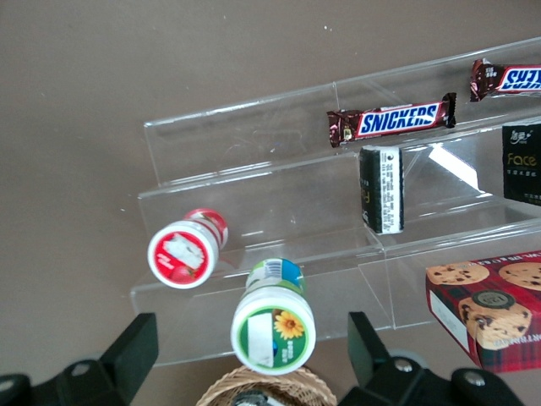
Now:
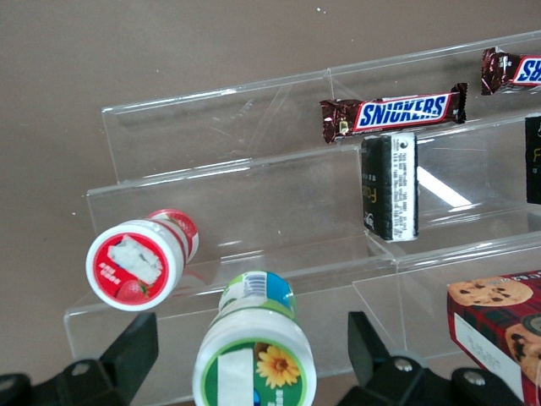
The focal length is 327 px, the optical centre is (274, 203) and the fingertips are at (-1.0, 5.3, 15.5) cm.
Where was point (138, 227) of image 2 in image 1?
[185, 227]
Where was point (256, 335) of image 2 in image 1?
[274, 304]
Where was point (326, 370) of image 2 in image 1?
[330, 334]
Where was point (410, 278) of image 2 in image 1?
[401, 262]
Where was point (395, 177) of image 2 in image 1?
[383, 183]
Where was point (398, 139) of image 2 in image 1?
[386, 153]
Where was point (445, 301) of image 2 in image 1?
[425, 281]
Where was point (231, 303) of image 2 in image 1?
[255, 282]
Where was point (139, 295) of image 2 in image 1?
[187, 277]
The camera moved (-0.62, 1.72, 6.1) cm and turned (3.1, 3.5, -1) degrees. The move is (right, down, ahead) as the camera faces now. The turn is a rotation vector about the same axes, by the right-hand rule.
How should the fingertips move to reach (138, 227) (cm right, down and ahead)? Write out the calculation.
Match in image 1: (185, 227)
Lens distortion: small
With the camera's turn undone = (185, 227) rotated by (-3.1, -3.5, 1) degrees = (162, 244)
Parallax in x = 162 - 138 = 24 px
Pixels from centre = 162 - 274 = -112 px
Depth = (focal length * move right - pixels from centre * move ahead) / parallax = (327 * (-0.62) - (-112) * 6.1) / 24 = (-202.74 - (-683.2)) / 24 = 480.46 / 24 = 20.0 cm
Right of the camera = (x - centre x) * depth / focal length = (138 - 274) * 20.0 / 327 = -8.3 cm
Down from the camera = (y - centre y) * depth / focal length = (227 - 203) * 20.0 / 327 = 1.5 cm
Offset = (right, down, depth) - fingertips = (-8.3, 1.5, 20.0) - (-1.0, 5.3, 15.5) = (-7.3, -3.8, 4.5) cm
Is that point where the fingertips would close? no
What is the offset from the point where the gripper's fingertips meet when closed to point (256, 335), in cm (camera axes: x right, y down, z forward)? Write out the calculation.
Match in image 1: (274, 304)
Lens distortion: small, but the parallax is too slight for a reliable depth
Estimated depth ~ 13.8 cm
Right of the camera = (x - centre x) * depth / focal length = (256 - 274) * 13.8 / 327 = -0.8 cm
Down from the camera = (y - centre y) * depth / focal length = (335 - 203) * 13.8 / 327 = 5.6 cm
Offset = (right, down, depth) - fingertips = (-0.8, 5.6, 13.8) - (-1.0, 5.3, 15.5) = (0.2, 0.3, -1.7) cm
Is that point where the fingertips would close? yes
